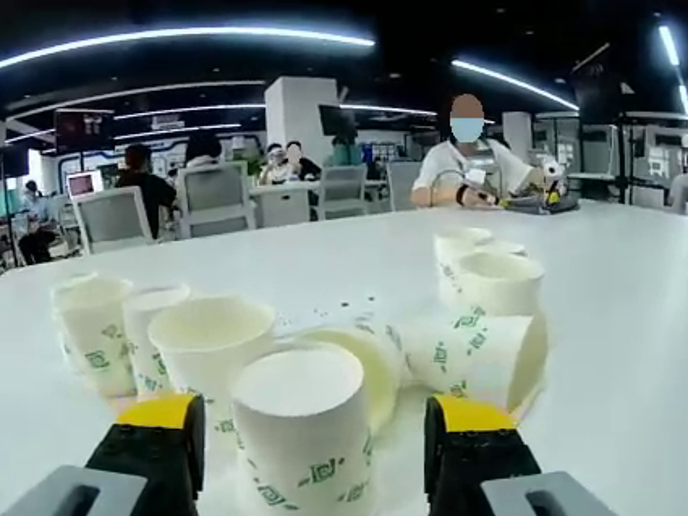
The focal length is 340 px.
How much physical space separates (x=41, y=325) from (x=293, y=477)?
427mm

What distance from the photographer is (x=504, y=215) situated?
0.963 meters

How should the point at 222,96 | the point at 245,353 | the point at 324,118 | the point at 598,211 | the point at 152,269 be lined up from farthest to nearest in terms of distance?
1. the point at 222,96
2. the point at 324,118
3. the point at 598,211
4. the point at 152,269
5. the point at 245,353

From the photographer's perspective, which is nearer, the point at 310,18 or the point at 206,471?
the point at 206,471

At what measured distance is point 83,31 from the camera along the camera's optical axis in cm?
216.3

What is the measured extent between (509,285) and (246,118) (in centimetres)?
572.4

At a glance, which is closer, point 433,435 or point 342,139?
point 433,435

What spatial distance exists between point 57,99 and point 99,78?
0.942 metres

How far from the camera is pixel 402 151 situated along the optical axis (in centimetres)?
539.8

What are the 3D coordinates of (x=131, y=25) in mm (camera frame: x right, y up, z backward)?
(-2152, 2404, -2416)

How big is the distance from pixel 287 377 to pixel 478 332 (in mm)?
125

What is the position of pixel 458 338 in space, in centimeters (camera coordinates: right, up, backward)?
(7.2, -5.0, -20.1)

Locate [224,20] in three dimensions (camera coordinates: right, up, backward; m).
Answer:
(-1.238, 2.529, -2.841)

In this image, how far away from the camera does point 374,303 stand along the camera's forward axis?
1.304ft

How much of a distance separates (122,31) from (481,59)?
4727 mm

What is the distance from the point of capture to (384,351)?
181 millimetres

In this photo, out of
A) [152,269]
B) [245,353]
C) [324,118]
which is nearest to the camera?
[245,353]

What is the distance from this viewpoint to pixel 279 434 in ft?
0.340

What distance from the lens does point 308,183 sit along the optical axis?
2.817m

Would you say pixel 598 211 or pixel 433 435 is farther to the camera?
pixel 598 211

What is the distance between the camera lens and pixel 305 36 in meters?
3.428

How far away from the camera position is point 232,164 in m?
2.002

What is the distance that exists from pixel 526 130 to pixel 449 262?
19.748ft
